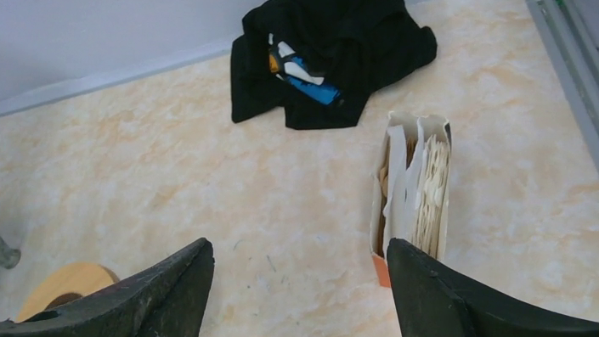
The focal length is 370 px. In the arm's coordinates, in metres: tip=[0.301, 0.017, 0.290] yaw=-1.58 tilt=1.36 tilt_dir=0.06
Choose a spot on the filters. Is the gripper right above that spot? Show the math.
Filters: pixel (428, 187)
Where the gripper would land: (381, 331)
Error right in the image ≈ 0.062 m
Error up in the image ≈ 0.101 m
Image right, in the arm's axes = (cos(yaw), sin(yaw)) = (cos(-1.58), sin(-1.58)) = (-0.009, -1.000)
Image up, in the arm's axes = (-sin(yaw), cos(yaw)) = (1.000, -0.009)
Move = error right · image right + error up · image up = 0.062 · (-0.009, -1.000) + 0.101 · (1.000, -0.009) = (0.100, -0.063) m
Target = tip + move = (0.301, 0.017) + (0.100, -0.063) = (0.401, -0.046) m
Length of the move = √(0.100² + (-0.063)²) = 0.118 m
Lined up (within 0.02 m)? 0.118 ≥ 0.02, so no
